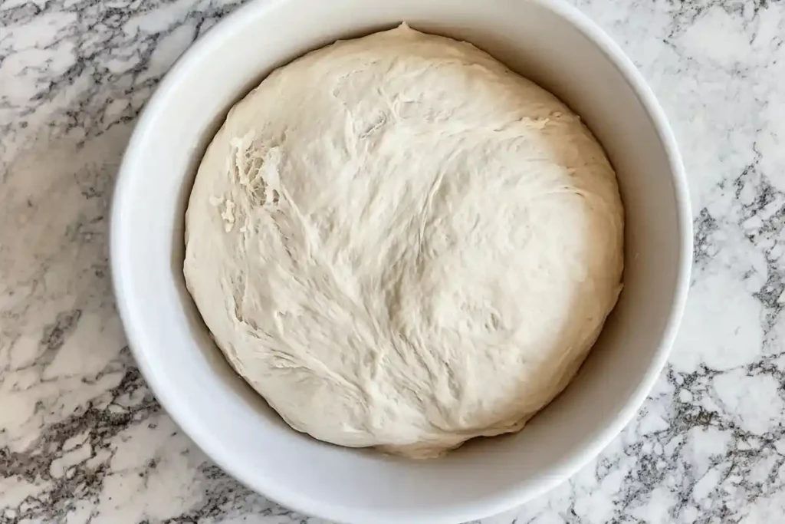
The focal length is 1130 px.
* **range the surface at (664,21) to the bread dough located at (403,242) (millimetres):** 190
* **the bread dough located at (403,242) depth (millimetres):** 496
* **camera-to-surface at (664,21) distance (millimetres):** 571
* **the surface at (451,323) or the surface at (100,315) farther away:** surface at (100,315)
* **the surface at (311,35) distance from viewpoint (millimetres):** 524
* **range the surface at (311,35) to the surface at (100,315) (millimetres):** 176
